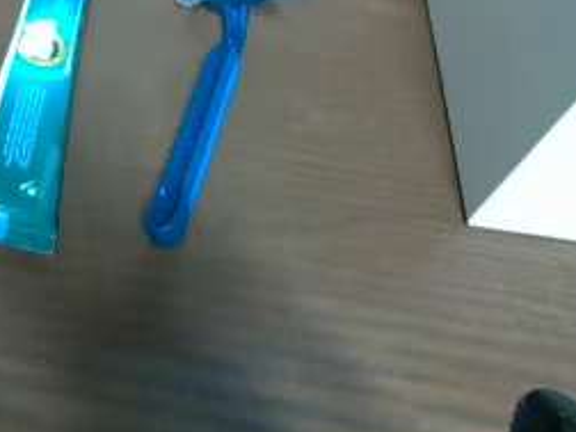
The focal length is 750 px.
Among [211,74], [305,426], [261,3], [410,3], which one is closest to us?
[305,426]

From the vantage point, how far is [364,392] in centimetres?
22.2

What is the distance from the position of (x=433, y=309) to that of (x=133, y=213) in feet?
0.32

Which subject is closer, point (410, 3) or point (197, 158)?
point (197, 158)

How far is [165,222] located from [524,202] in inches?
4.54

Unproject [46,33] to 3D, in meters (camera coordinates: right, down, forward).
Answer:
(-0.079, -0.060, 0.233)

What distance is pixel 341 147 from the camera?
0.878ft

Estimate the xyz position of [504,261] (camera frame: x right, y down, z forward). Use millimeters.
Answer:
(68, 14, 261)

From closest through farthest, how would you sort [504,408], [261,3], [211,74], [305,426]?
[305,426] < [504,408] < [211,74] < [261,3]

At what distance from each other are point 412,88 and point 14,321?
0.17 meters

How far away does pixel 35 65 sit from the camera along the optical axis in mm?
228

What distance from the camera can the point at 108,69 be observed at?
25.7 cm

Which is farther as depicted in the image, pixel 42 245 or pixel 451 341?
pixel 451 341

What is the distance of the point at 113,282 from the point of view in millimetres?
216

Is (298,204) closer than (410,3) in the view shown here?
Yes

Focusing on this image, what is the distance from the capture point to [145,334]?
8.30 inches

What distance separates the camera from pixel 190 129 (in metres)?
0.25

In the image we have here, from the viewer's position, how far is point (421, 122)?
28.5cm

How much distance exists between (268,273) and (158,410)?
2.18 inches

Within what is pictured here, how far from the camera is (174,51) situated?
27.0 cm

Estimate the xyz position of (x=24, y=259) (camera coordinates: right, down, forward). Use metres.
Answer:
(-0.078, 0.013, 0.211)

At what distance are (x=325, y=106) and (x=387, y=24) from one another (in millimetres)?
56

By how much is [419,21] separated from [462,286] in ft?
0.39
